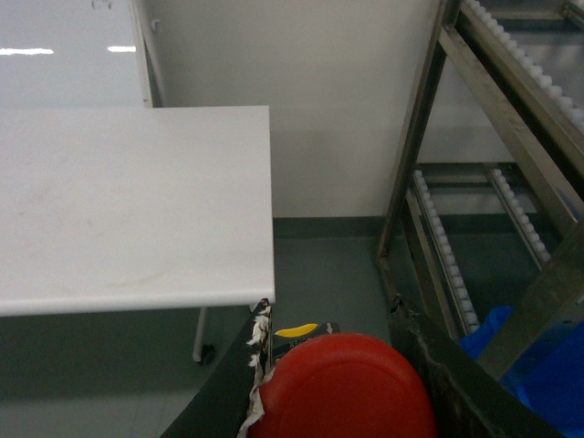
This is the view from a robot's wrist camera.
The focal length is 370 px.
[request] Need depth of point (x=397, y=211) from the camera. In centimeters, please. Reply in plain English.
[reply] Somewhere near 116.1 cm.
[request] Of the red button at (x=343, y=388) and point (x=560, y=120), which sits deeper in the scene? Reply in plain English.
[reply] Point (x=560, y=120) is further.
[request] Checking: how far is point (x=31, y=286) from my camera right now? In centimeters, please. Reply in plain English.
[reply] About 43.0 cm from the camera.
[request] For the log: distance between point (x=413, y=391) and the red button at (x=343, y=388)? In centimeters, please. Reply in plain English.
[reply] 1.4 cm
[request] Could you tell me how far apart point (x=298, y=349) and point (x=560, y=120) really are? In centimeters, please. Reply in plain English.
[reply] I'd say 65.4 cm.
[request] Please tell me the depth of point (x=329, y=349) as seen from the camera. In centimeters, please. Reply in plain English.
[reply] I'd estimate 7.2 cm.
[request] what depth is point (x=298, y=349) at
In centimeters, please. Reply in plain English.
[reply] About 7.5 cm from the camera.
